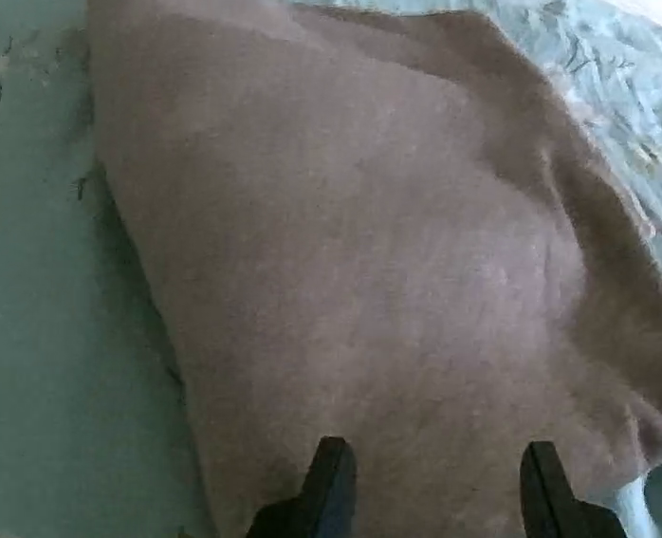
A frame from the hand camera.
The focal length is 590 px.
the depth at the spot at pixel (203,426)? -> Around 0.144 m.
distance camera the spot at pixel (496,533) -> That's 0.138 m.
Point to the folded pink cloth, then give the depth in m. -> (374,255), 0.183 m
